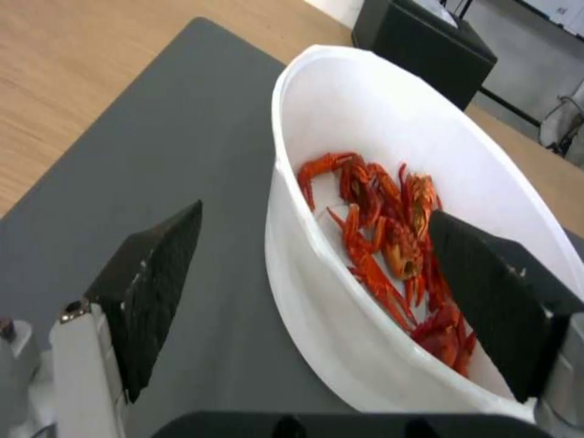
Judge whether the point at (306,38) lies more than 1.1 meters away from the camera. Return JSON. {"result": false}
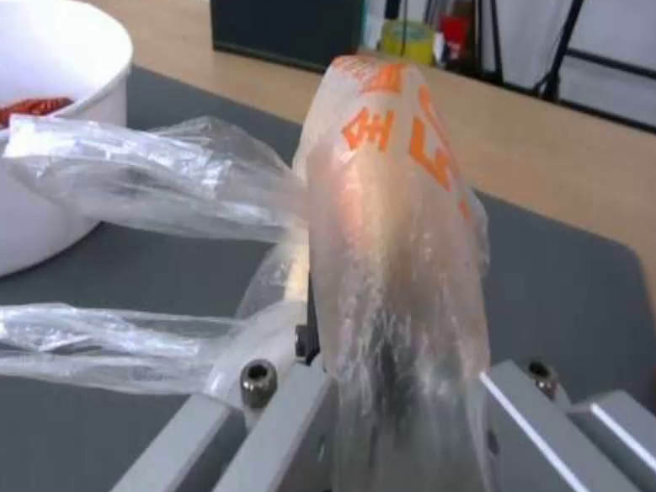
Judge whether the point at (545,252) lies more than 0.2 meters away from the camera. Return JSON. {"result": true}
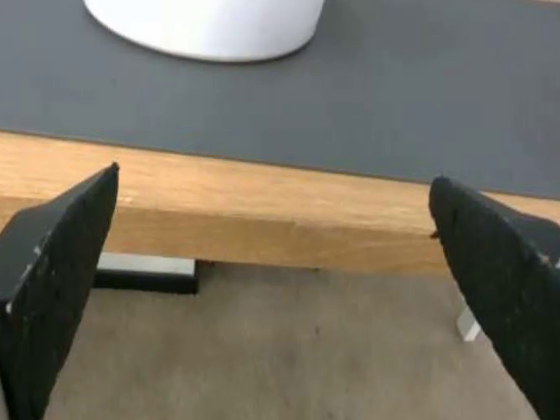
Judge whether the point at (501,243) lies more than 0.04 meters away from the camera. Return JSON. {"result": true}
